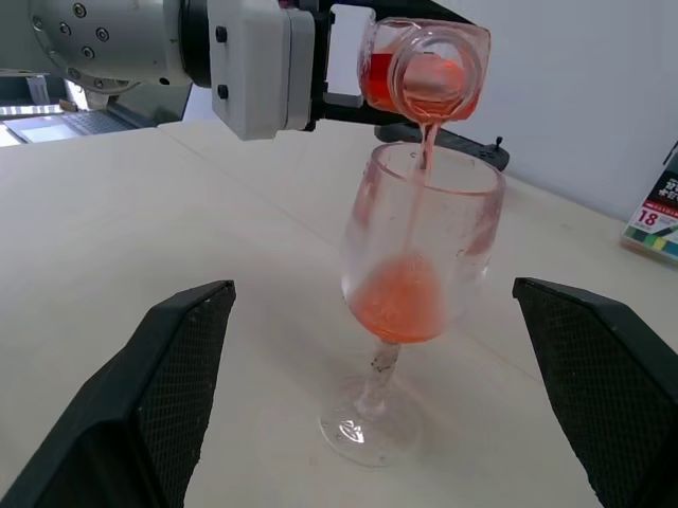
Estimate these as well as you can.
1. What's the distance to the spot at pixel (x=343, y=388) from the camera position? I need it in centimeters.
28.3 cm or so.
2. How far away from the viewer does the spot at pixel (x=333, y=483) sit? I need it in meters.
Depth: 0.229 m.
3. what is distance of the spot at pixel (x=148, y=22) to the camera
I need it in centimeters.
Depth: 18.7 cm.
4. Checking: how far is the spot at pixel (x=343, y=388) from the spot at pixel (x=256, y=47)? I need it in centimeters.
Approximately 21.4 cm.
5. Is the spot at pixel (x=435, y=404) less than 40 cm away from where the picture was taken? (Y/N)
Y
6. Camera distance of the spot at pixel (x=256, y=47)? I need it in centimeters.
Roughly 15.9 cm from the viewpoint.
